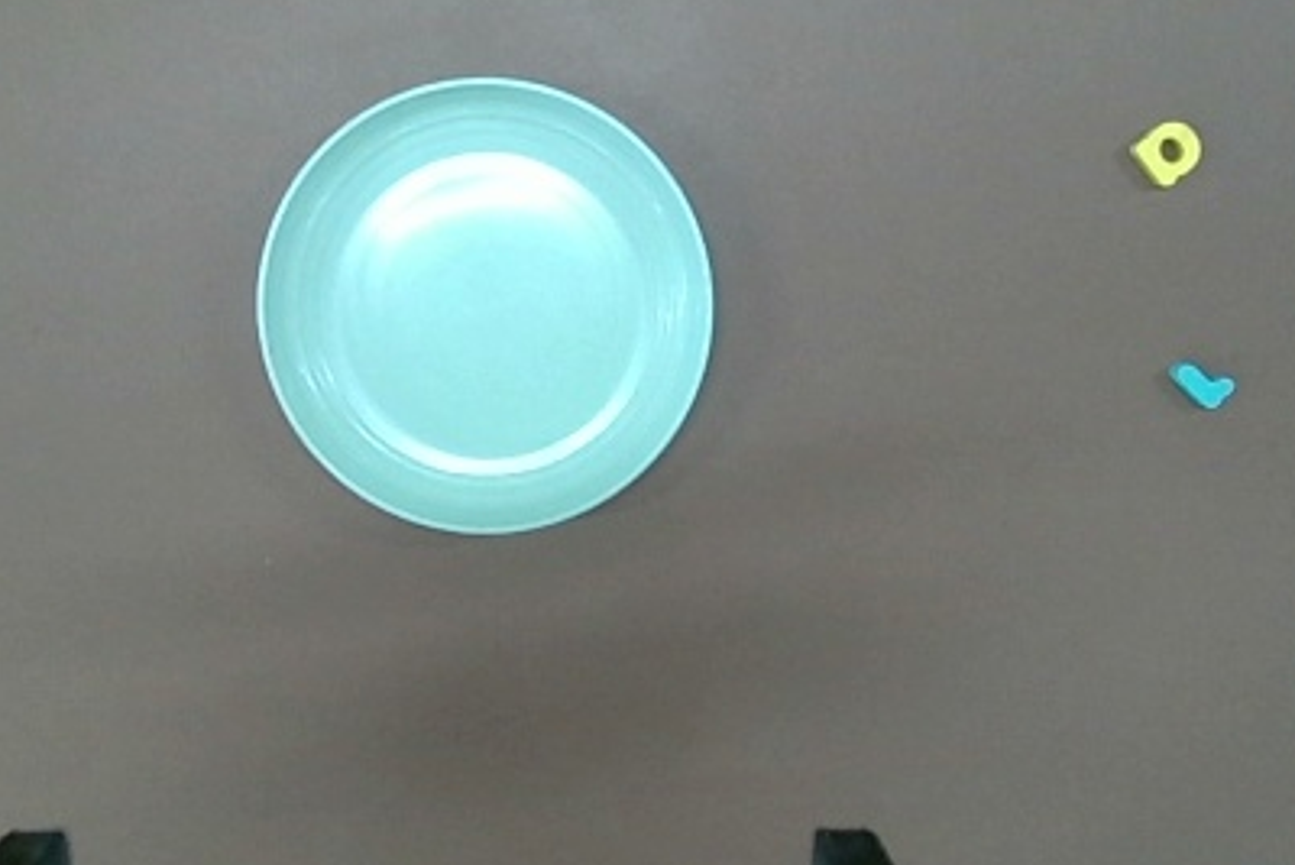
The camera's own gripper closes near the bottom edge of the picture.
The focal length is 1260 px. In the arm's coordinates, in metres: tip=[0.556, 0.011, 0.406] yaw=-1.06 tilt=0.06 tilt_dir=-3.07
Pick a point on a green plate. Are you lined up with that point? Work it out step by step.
Green plate: at (484, 289)
Spot straight below the gripper: (523, 398)
Gap right in the picture ≈ -0.016 m
Gap up in the picture ≈ 0.049 m
Picture right, in the arm's axes = (cos(yaw), sin(yaw)) = (cos(-1.06), sin(-1.06)) = (0.489, -0.872)
Picture up, in the arm's axes = (-sin(yaw), cos(yaw)) = (0.872, 0.489)
Move = gap right · picture right + gap up · picture up = -0.016 · (0.489, -0.872) + 0.049 · (0.872, 0.489) = (0.035, 0.038) m
New position = tip + move = (0.556, 0.011) + (0.035, 0.038) = (0.591, 0.049) m
Length of the move = √(0.035² + 0.038²) = 0.052 m
Lined up (within 0.02 m)? 0.052 ≥ 0.02, so no
